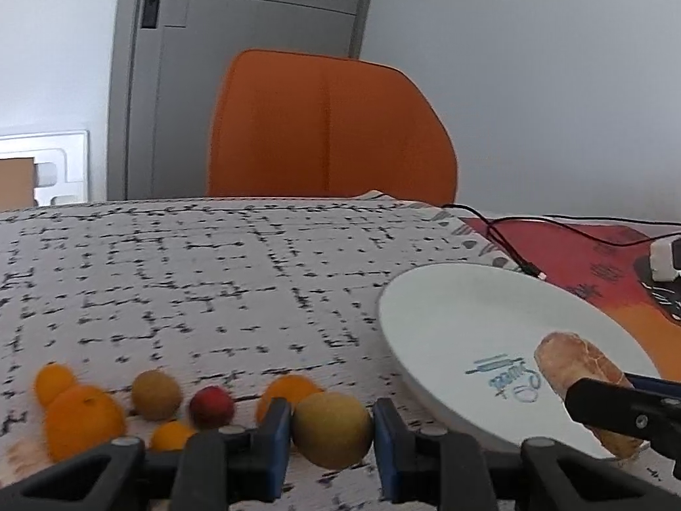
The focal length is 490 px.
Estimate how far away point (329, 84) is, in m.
0.814
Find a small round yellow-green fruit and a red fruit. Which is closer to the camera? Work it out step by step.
Small round yellow-green fruit: at (330, 422), depth ≈ 13.5 cm
Red fruit: at (209, 407), depth ≈ 23.1 cm
Comparison: 13.5 < 23.1
Closer to the camera: small round yellow-green fruit
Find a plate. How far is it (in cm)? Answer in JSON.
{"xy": [465, 330], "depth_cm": 35.0}
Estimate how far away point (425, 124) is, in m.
0.862
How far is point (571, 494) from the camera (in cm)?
7.1
